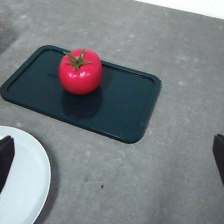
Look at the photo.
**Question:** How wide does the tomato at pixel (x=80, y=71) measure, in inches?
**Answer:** Approximately 3.0in.

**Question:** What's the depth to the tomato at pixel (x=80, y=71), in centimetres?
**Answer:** It's about 45.5cm away.

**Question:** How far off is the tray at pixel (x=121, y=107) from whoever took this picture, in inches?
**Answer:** It's 18.8in away.

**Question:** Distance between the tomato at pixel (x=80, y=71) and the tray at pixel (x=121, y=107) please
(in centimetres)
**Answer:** ~9.7cm

